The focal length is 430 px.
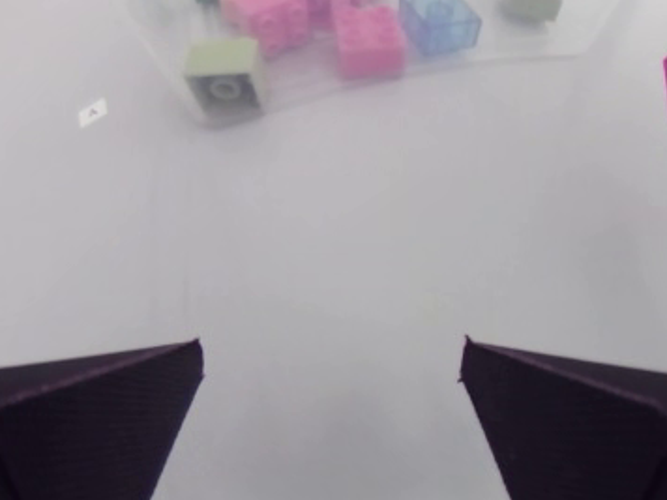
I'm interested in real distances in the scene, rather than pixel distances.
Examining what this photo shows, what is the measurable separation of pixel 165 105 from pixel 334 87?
8.7 centimetres

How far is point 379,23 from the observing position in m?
0.178

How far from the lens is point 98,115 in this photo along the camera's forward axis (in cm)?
20.1

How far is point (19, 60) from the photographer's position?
0.237 meters

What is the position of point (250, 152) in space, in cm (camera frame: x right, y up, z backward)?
(-3.7, 4.3, -18.3)

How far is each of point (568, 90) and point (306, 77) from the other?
13.8cm

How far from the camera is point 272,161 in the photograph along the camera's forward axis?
0.590 ft

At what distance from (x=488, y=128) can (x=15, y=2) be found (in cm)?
44.9

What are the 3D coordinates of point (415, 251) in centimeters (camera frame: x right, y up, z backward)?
(3.1, -0.1, -16.0)

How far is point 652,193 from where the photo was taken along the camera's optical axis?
16.4 cm

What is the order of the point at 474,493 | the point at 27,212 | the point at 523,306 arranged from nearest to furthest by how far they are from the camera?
the point at 474,493
the point at 523,306
the point at 27,212

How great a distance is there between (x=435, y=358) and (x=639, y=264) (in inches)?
4.07

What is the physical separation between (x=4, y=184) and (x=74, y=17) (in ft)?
0.511

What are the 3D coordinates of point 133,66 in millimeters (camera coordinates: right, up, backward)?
(-118, 108, -215)

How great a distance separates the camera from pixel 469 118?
184 millimetres

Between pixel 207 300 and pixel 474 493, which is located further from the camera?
pixel 207 300

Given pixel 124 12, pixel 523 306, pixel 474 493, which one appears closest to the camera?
pixel 474 493

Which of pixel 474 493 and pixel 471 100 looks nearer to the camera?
pixel 474 493

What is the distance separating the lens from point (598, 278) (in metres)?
0.151

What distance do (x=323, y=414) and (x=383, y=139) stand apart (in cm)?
11.6

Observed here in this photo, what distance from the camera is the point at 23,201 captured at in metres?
0.183

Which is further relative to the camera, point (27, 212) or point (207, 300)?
point (27, 212)

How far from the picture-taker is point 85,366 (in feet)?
0.210
